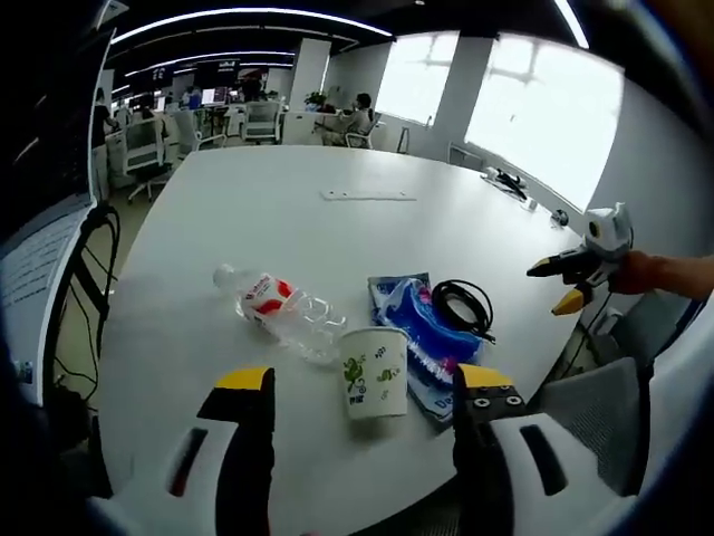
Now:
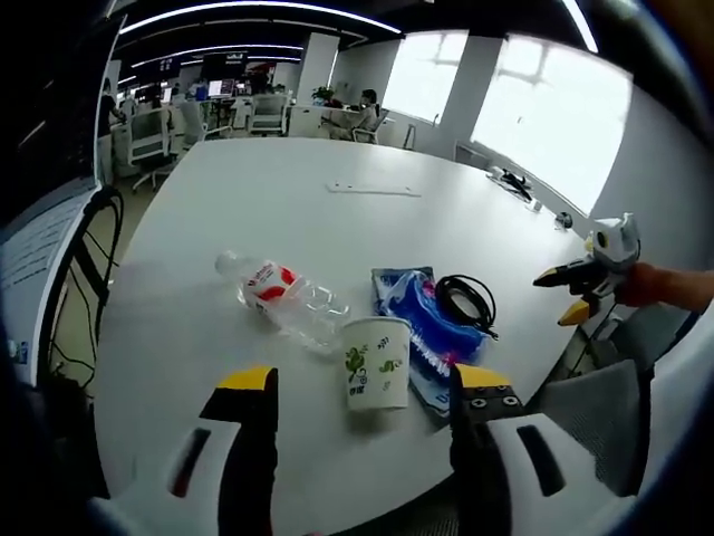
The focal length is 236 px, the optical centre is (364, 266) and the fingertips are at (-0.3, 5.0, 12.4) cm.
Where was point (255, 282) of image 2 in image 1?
[253, 296]
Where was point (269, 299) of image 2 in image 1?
[267, 312]
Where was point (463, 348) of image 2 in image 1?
[461, 354]
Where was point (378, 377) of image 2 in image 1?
[377, 387]
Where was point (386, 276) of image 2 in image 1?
[382, 284]
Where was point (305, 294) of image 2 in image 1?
[302, 306]
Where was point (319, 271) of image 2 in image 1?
[316, 281]
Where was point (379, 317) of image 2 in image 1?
[376, 327]
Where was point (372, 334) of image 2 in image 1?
[369, 344]
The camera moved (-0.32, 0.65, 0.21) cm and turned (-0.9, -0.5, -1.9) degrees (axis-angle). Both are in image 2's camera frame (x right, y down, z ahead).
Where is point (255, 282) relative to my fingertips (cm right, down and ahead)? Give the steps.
Same point in image 1: (253, 296)
Lens distortion: small
Corrected for the turn = (253, 296) rotated by (0.9, 0.5, 1.9) degrees = (255, 288)
Shift in y = 288 − 282 = 6 px, too small to triangulate
Depth ≈ 22.4 cm
Right of the camera ≈ -11.1 cm
Down from the camera ≈ 1.7 cm
Offset = (right, down, depth) − fingertips = (-11.1, 1.7, 22.4) − (-0.3, 5.0, 12.4) = (-10.8, -3.3, 10.0) cm
If I closed now, would that point be between the fingertips? no
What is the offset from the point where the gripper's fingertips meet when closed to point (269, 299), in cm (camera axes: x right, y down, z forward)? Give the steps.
Same point in image 1: (267, 312)
Lens distortion: small
Corrected for the turn = (267, 312) rotated by (0.9, 0.5, 1.9) degrees = (268, 305)
Shift in y = 305 − 299 = 6 px, too small to triangulate
Depth ≈ 22.0 cm
Right of the camera ≈ -9.4 cm
Down from the camera ≈ 3.4 cm
Offset = (right, down, depth) − fingertips = (-9.4, 3.4, 22.0) − (-0.3, 5.0, 12.4) = (-9.1, -1.6, 9.6) cm
If I closed now, would that point be between the fingertips? no
